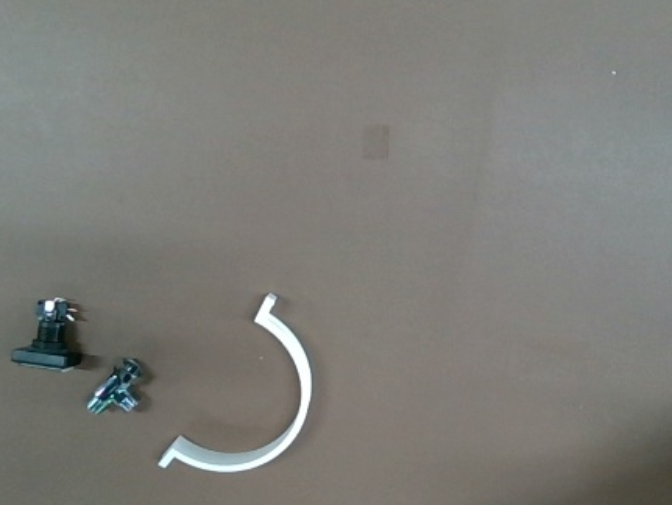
**Question:** Estimate the distance between the camera and point column 512, row 198. Use centimetres. No need to be exact. Digits only.
**Answer:** 54

**Question:** Could you work out the distance between point column 326, row 55 and point column 240, row 233, in centimetres? No need to be exact. Digits only.
**Answer:** 17

**Question:** So how far away from us is point column 607, row 434 in this picture, in centimetres? No need to be exact. Digits only.
**Answer:** 56

**Question:** If I drew a straight line from point column 512, row 198 to point column 354, row 290, how long would it be, in centimetres? No need to be exact. Digits only.
**Answer:** 16

**Question:** Estimate depth: point column 652, row 183. Use centimetres. No need to be exact. Digits only.
**Answer:** 53

**Question:** Tell me the distance between the camera and point column 326, row 55. Use centimetres. No need to be exact. Digits only.
**Answer:** 53

